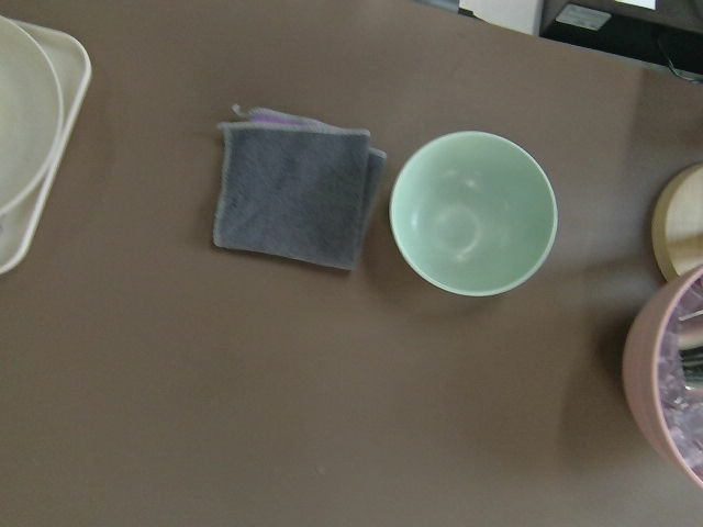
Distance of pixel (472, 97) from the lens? About 47.5 centimeters
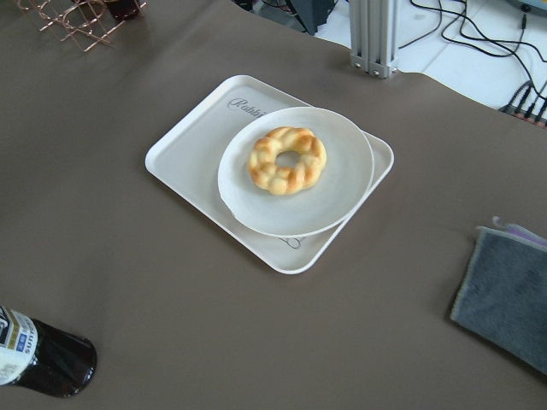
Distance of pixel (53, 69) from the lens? About 77.8 centimeters
